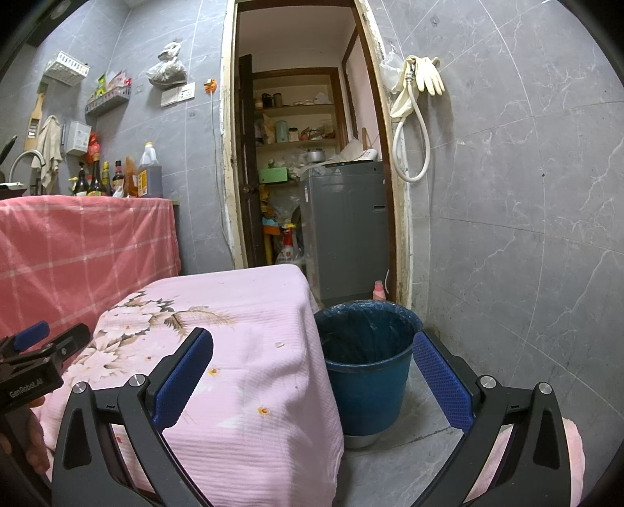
**Question:** What depth would a depth sensor at the camera report for the grey appliance @ column 347, row 231?
**Answer:** I'd say 52.6 inches.

**Question:** Is distance camera to pixel column 344, row 116 smaller than 100 inches? Yes or no?
**Answer:** Yes

**Question:** camera to the pink flowered cloth @ column 241, row 351 distance pls
**Answer:** Depth: 10.7 inches.

**Question:** I'm trying to tell which is farther from the camera, the tiny pale scrap @ column 280, row 344 or pixel column 423, row 252.
**Answer:** Pixel column 423, row 252 is farther.

**Question:** Depth to pixel column 401, row 316, please.
**Answer:** 21.2 inches or so.

